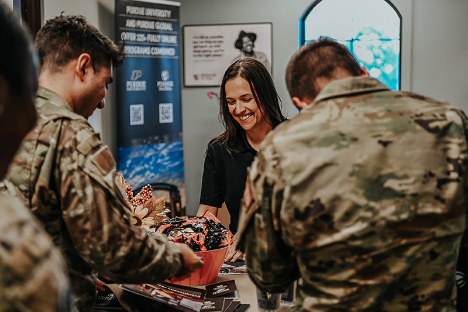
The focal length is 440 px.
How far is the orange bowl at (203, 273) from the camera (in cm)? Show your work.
Edge pixels: (165, 280), (228, 247)
Actual size ~ 25.1 cm
Size in pixels = sqrt((228 - 165)**2 + (280 - 247)**2) = 71 px
Distance from the camera = focal length * actual size / size in pixels = 440 * 25.1 / 71 = 155.5 cm
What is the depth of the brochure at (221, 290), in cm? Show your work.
Edge pixels: (206, 292), (236, 286)
Actual size ~ 10.3 cm
Size in pixels = sqrt((236 - 206)**2 + (292 - 286)**2) = 31 px
Distance from the camera = focal length * actual size / size in pixels = 440 * 10.3 / 31 = 146.2 cm
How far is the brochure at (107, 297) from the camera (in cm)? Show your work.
Edge pixels: (93, 310), (125, 310)
Actual size ~ 10.0 cm
Size in pixels = 125 - 93 = 32 px
Distance from the camera = focal length * actual size / size in pixels = 440 * 10.0 / 32 = 137.5 cm
